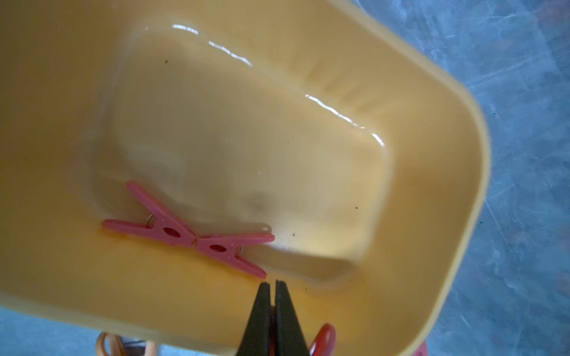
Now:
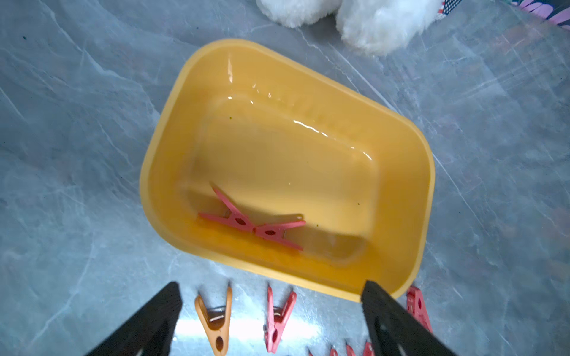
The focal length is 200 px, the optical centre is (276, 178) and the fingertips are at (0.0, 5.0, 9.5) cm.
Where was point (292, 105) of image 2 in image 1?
[270, 49]
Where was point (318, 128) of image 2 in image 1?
[308, 90]
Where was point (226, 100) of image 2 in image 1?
[159, 28]
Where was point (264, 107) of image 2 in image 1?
[222, 47]
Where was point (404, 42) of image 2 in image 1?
out of view
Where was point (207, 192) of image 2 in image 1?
[122, 181]
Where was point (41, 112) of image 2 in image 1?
out of view
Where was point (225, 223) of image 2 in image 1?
[146, 235]
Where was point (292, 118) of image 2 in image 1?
[267, 70]
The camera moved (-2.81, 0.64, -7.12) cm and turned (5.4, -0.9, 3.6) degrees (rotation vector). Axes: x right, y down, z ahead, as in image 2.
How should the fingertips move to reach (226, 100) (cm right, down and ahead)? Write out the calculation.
In image 1: (159, 28)
Lens distortion: small
Without the rotation = (159, 28) rotated by (-5.4, 0.9, -3.6) degrees = (162, 64)
Parallax in x = 162 - 226 = -64 px
Pixels from centre = 162 - 276 = -114 px
Depth = (focal length * move right - pixels from centre * move ahead) / parallax = (200 * (-2.81) - (-114) * (-7.12)) / (-64) = (-562 - 811.68) / (-64) = -1373.68 / (-64) = 21.5 cm
Right of the camera ≈ -5.3 cm
Down from the camera ≈ -7.9 cm
Offset = (right, down, depth) - fingertips = (-5.3, -7.9, 21.5) - (0.0, 5.0, 9.5) = (-5.3, -12.9, 12.0) cm
Between the fingers? no
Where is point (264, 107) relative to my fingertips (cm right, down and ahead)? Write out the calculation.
In image 1: (222, 47)
Lens distortion: small
Without the rotation = (222, 47) rotated by (-5.4, 0.9, -3.6) degrees = (221, 76)
Parallax in x = 221 - 264 = -43 px
Pixels from centre = 221 - 276 = -55 px
Depth = (focal length * move right - pixels from centre * move ahead) / parallax = (200 * (-2.81) - (-55) * (-7.12)) / (-43) = (-562 - 391.6) / (-43) = -953.6 / (-43) = 22.2 cm
Right of the camera ≈ -1.4 cm
Down from the camera ≈ -7.4 cm
Offset = (right, down, depth) - fingertips = (-1.4, -7.4, 22.2) - (0.0, 5.0, 9.5) = (-1.4, -12.4, 12.7) cm
Between the fingers? no
